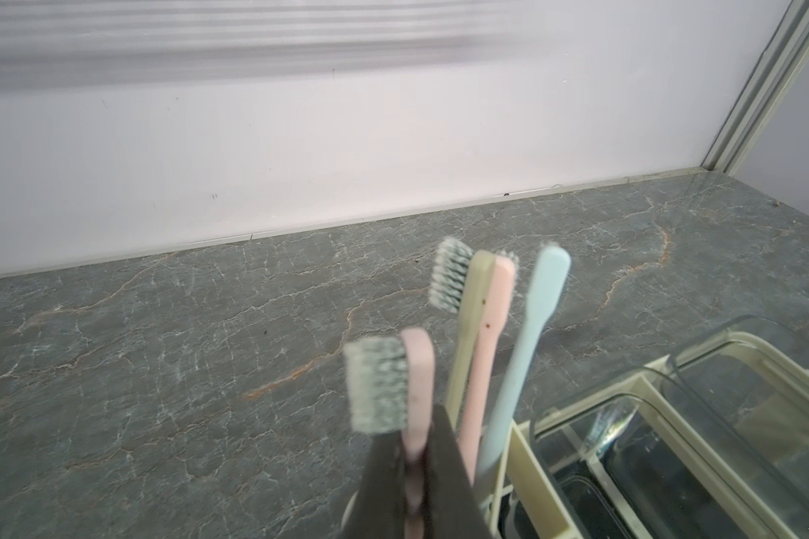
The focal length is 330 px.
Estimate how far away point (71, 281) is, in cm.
34.4
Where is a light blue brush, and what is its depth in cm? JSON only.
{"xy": [553, 264], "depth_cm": 10.6}
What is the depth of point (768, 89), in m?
0.497
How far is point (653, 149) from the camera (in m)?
0.539
